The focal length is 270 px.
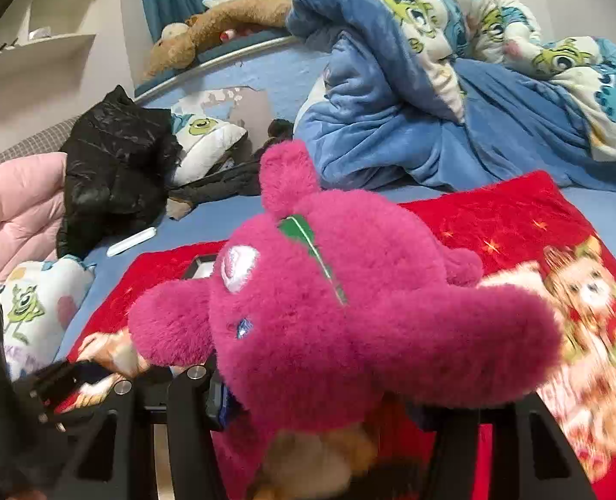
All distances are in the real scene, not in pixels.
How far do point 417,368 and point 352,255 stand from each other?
0.036 m

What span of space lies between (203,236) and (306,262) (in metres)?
0.555

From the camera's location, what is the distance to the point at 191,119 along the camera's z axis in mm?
903

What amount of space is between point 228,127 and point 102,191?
0.541 meters

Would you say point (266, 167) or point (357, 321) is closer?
point (357, 321)

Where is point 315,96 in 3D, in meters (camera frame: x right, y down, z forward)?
(0.015, -0.394, 0.596)

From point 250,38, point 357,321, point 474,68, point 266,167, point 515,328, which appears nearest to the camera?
point 515,328

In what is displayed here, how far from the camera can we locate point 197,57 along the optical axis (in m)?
0.777

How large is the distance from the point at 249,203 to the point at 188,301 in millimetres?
592

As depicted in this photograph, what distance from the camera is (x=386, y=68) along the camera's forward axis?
42.4cm

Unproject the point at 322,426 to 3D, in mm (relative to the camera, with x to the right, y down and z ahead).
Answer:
(4, 53, 66)

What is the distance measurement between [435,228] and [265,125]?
2.744 feet

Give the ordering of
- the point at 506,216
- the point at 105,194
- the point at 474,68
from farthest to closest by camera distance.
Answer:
the point at 105,194 > the point at 474,68 > the point at 506,216

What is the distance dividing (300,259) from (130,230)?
0.787 metres

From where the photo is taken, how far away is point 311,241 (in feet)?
0.268

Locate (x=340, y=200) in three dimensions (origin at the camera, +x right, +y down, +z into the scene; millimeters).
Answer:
(12, -18, 93)

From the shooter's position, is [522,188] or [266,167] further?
[522,188]

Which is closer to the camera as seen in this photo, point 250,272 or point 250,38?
point 250,272

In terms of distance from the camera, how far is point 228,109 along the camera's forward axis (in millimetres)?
939

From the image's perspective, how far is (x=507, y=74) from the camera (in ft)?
1.343

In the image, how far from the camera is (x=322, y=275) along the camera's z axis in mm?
74

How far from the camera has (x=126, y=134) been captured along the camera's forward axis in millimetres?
711

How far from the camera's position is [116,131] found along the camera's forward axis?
0.694 m
